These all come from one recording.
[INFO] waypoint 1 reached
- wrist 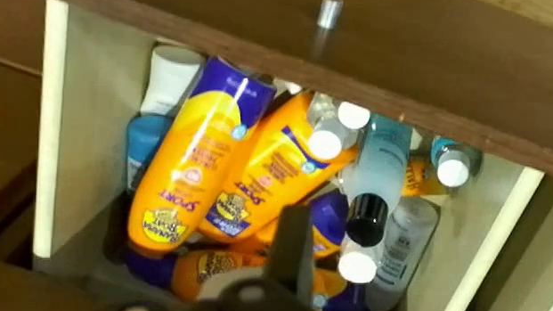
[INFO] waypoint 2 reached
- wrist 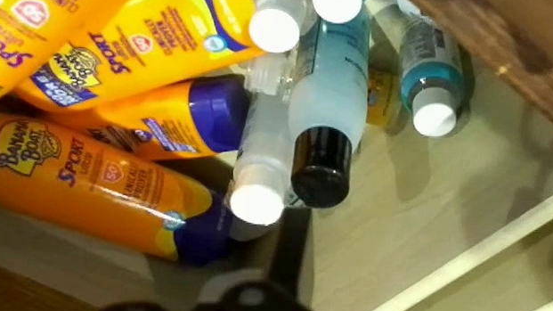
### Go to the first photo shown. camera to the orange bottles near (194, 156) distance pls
51.1 cm

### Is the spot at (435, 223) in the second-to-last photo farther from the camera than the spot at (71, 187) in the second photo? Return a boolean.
true

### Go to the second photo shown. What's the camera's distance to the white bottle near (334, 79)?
31.5 cm

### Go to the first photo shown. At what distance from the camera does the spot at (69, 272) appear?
53.5 cm

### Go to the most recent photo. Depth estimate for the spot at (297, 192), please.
29.1 cm

